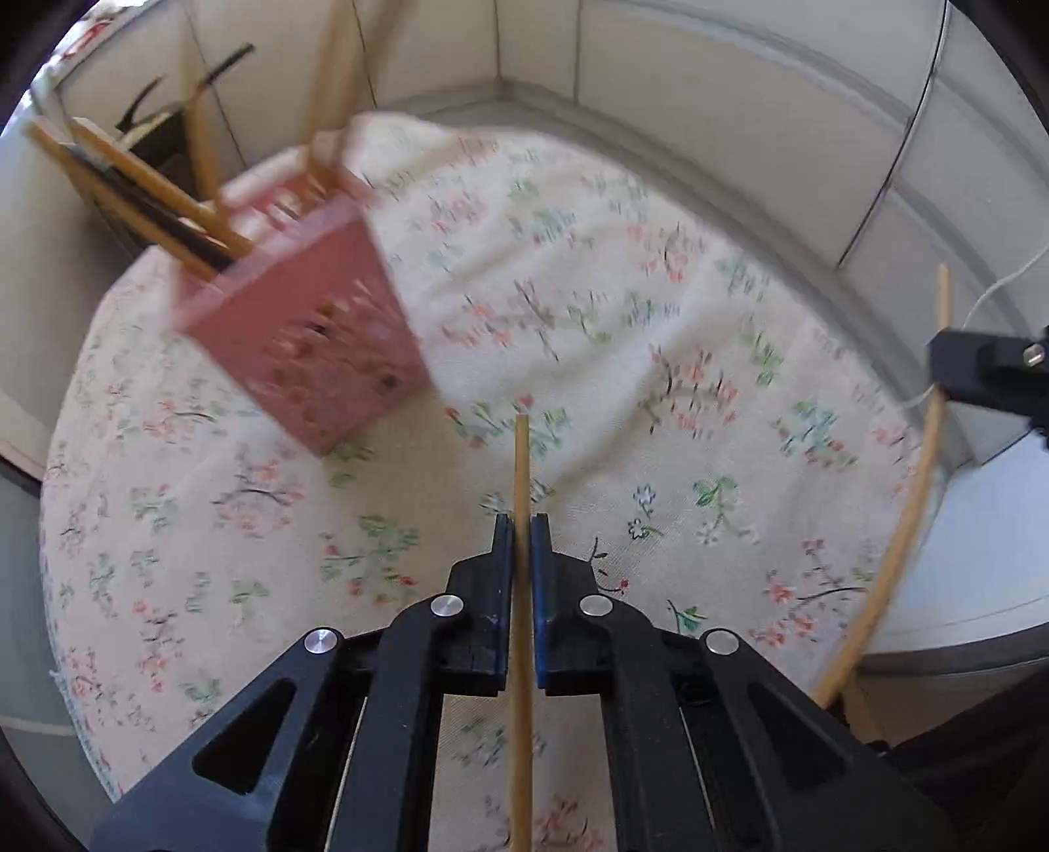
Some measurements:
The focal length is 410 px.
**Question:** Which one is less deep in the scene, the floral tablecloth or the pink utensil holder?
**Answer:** pink utensil holder

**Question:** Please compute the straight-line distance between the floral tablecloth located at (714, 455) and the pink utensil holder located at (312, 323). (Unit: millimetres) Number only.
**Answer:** 175

